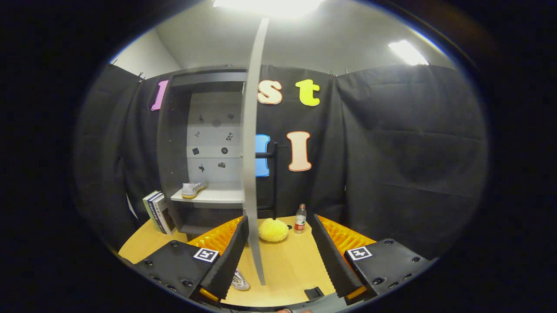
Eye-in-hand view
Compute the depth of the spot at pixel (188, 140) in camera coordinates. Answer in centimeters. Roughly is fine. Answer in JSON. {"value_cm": 67}
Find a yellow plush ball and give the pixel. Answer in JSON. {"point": [273, 230]}
